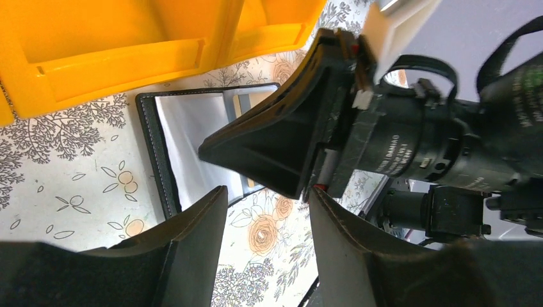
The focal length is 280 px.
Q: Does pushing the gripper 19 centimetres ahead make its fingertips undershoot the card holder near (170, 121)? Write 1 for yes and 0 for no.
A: 0
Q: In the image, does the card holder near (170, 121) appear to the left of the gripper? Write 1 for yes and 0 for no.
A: 1
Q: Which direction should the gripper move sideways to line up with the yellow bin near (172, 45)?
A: left
